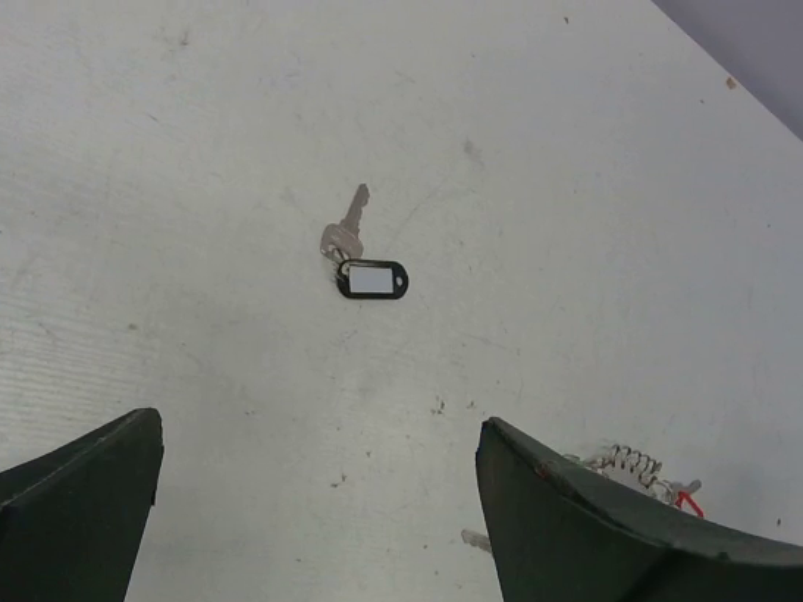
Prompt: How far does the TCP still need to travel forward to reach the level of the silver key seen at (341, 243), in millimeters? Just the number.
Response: 167

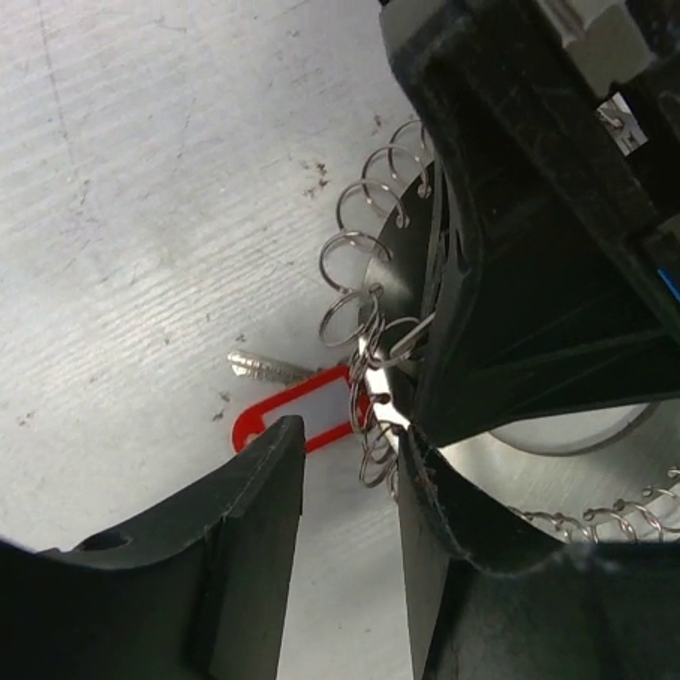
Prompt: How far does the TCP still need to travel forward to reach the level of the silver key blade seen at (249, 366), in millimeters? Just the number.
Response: 39

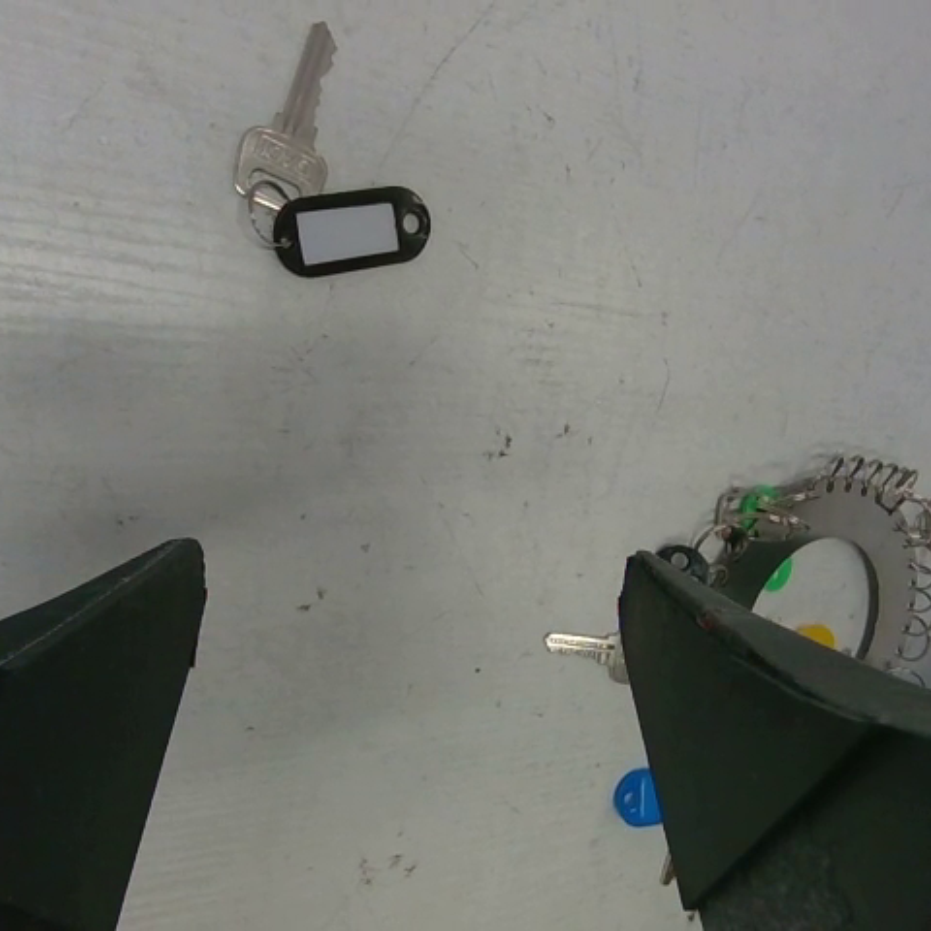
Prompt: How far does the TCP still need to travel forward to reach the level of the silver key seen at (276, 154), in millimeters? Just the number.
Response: 119

